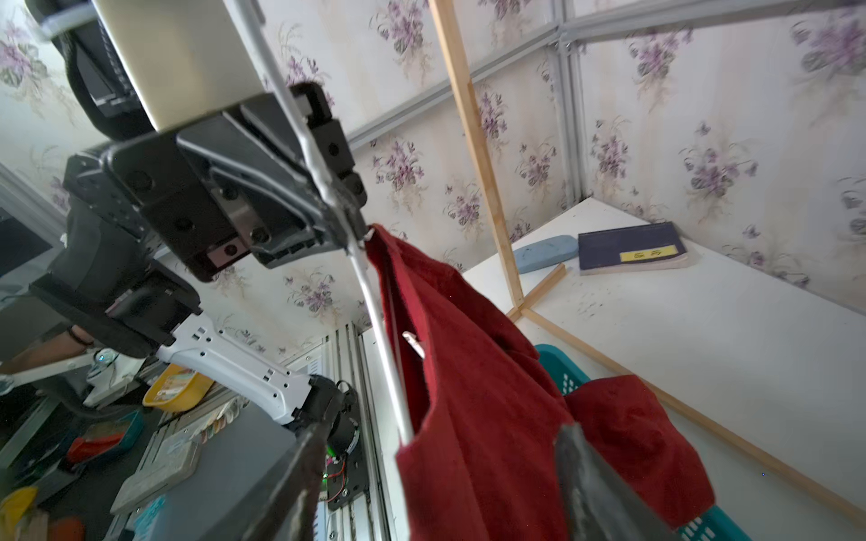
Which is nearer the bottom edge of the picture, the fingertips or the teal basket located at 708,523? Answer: the teal basket located at 708,523
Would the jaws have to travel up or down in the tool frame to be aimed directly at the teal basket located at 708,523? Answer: down
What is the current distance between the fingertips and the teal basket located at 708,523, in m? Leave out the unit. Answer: 0.335
